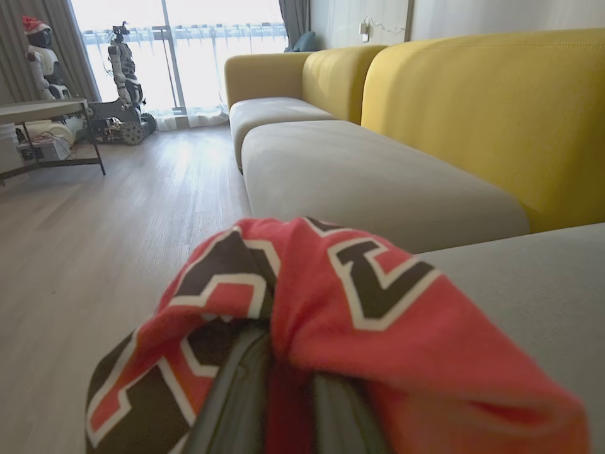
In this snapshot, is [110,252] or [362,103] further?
[362,103]

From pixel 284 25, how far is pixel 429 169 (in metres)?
3.14

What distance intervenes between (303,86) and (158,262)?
6.225ft

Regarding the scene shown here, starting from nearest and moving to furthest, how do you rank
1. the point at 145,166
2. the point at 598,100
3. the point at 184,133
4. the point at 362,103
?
the point at 598,100 → the point at 362,103 → the point at 145,166 → the point at 184,133

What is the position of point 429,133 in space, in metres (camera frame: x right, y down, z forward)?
(0.390, -0.286, 0.980)

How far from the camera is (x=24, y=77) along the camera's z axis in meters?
2.54

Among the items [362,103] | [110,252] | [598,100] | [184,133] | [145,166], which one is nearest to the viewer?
[598,100]

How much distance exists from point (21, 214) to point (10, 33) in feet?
6.87

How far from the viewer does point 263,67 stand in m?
2.43

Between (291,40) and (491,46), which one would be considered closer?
(491,46)

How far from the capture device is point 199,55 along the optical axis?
3159mm

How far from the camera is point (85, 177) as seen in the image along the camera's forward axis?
6.318 feet

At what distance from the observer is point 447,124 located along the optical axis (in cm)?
90.4

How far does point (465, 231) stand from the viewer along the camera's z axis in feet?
1.99

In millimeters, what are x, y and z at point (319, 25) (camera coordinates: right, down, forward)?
(154, -1883, 2909)

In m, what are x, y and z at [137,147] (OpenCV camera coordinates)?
(-1.408, -0.677, 2.579)

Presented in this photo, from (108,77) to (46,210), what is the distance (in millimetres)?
2051

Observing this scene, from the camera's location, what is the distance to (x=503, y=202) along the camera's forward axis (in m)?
0.66

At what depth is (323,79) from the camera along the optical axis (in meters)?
1.90

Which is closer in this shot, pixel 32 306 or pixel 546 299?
pixel 546 299

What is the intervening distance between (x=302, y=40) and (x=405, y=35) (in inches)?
65.23

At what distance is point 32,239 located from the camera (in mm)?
1248

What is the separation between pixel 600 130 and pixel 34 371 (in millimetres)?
1274
